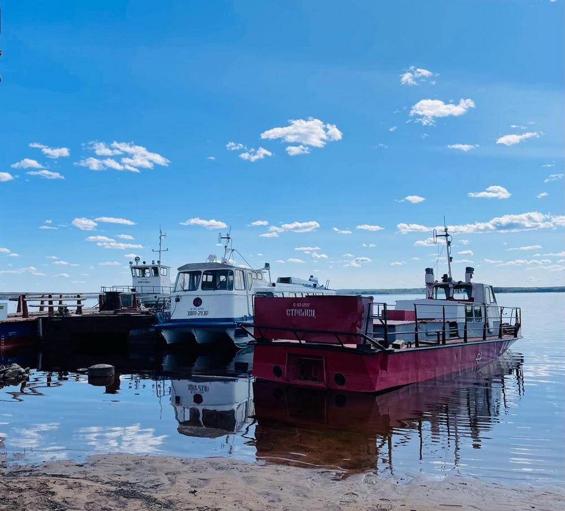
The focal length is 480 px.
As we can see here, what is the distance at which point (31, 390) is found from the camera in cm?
1341

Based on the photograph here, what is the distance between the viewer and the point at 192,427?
9.49 metres

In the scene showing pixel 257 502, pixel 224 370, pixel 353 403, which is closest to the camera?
pixel 257 502

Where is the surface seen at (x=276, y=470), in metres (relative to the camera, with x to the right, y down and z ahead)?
(-0.09, 3.05, 6.77)

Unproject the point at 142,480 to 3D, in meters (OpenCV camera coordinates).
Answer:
(-1.80, 2.88, 6.12)

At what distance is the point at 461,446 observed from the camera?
8.52 m

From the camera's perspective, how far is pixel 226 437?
8.71 metres

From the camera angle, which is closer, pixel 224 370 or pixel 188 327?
pixel 224 370

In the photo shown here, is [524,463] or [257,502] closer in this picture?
[257,502]

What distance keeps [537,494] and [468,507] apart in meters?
1.30

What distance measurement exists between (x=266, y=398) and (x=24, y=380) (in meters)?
8.18

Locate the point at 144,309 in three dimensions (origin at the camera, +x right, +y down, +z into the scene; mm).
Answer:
(-8222, 3212, 28438)

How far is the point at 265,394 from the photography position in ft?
42.0

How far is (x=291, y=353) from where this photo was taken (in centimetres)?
1280

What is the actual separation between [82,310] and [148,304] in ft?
16.6

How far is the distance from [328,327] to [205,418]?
146 inches

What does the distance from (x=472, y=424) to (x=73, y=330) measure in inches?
812

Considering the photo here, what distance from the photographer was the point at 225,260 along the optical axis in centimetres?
2348

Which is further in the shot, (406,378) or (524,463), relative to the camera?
(406,378)

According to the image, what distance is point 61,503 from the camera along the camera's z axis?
16.5 feet

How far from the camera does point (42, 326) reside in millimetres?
24781

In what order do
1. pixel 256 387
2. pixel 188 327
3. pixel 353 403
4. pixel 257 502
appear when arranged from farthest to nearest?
pixel 188 327
pixel 256 387
pixel 353 403
pixel 257 502

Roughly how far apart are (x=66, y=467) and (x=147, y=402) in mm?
5198
